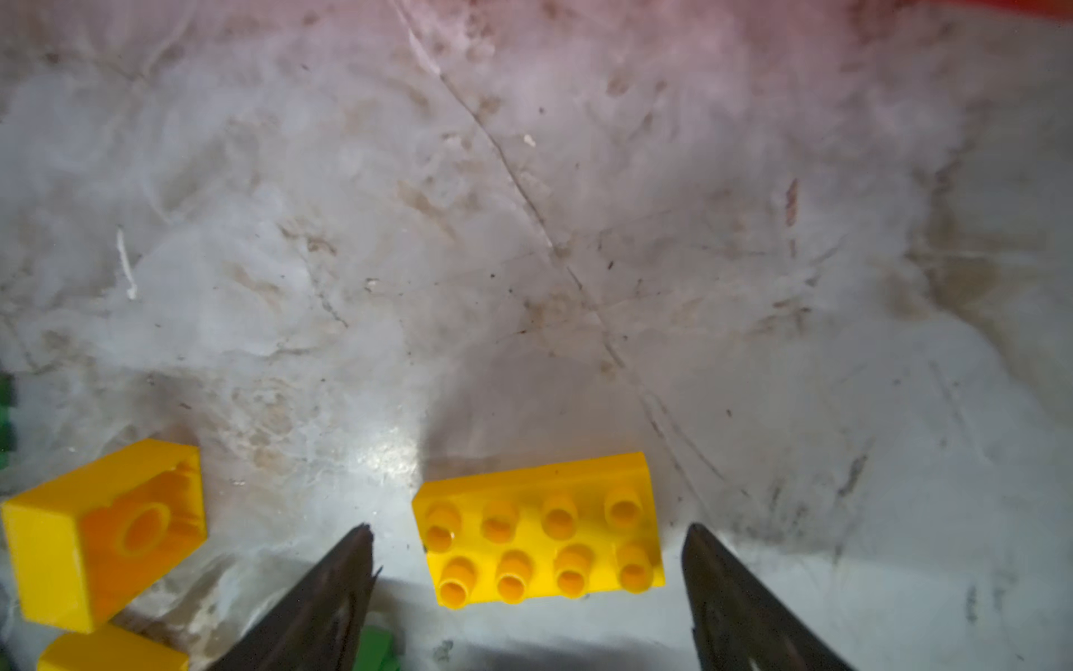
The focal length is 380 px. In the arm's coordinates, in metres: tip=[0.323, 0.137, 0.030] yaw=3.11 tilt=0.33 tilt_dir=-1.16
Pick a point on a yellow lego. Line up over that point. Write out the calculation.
Yellow lego: at (553, 529)
Spot straight below the gripper: (526, 539)
Error right in the image ≈ 0.007 m
Error up in the image ≈ 0.004 m
Image right, in the arm's axes = (cos(yaw), sin(yaw)) = (cos(3.11), sin(3.11)) = (-1.000, 0.032)
Image up, in the arm's axes = (-sin(yaw), cos(yaw)) = (-0.032, -1.000)
Move = error right × image right + error up × image up = 0.007 × (-1.000, 0.032) + 0.004 × (-0.032, -1.000) = (-0.007, -0.004) m
Target = tip + move = (0.323, 0.137) + (-0.007, -0.004) = (0.316, 0.133) m
Distance to move = √((-0.007)² + (-0.004)²) = 0.008 m
Lined up before moving (within 0.02 m)? 0.008 < 0.02, so yes
